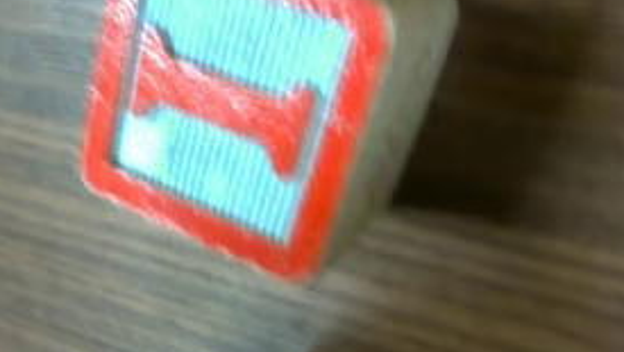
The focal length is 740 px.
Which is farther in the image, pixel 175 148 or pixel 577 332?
pixel 577 332

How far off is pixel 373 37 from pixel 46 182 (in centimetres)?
7.7

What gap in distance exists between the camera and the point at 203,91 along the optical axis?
0.242ft

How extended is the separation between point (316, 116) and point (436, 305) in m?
0.043

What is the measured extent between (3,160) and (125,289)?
3.2 centimetres

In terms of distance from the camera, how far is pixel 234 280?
11.4 cm

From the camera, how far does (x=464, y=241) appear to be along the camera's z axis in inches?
3.91

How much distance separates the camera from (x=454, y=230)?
99 millimetres

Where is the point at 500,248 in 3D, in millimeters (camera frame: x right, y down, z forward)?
(24, 9, 98)

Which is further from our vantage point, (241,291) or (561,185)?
(241,291)

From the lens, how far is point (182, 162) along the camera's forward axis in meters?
0.076

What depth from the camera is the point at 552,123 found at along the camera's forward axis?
0.092 metres

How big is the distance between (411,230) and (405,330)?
1.5cm

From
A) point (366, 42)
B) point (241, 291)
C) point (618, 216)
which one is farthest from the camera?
point (241, 291)

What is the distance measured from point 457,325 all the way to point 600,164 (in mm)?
29

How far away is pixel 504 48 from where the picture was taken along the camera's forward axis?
0.300 feet

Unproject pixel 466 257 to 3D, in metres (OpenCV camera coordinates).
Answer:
(0.020, 0.011, 0.100)

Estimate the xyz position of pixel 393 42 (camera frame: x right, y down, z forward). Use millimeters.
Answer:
(7, -12, 68)

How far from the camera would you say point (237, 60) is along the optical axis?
71 millimetres

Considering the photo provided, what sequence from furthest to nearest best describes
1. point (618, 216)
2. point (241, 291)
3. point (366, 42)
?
point (241, 291)
point (618, 216)
point (366, 42)

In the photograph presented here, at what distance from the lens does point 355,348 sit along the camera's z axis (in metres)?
0.109

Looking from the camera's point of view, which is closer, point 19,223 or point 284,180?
point 284,180

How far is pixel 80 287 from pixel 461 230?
0.067 meters
